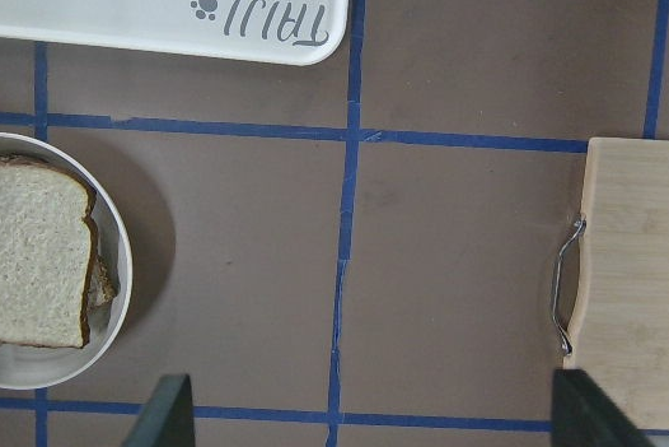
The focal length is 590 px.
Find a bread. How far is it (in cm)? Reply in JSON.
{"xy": [12, 269], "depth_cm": 45.0}
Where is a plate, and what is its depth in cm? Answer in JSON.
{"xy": [29, 369], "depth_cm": 47.2}
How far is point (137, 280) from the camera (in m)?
0.48
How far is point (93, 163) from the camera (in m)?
0.47
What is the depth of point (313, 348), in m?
0.49
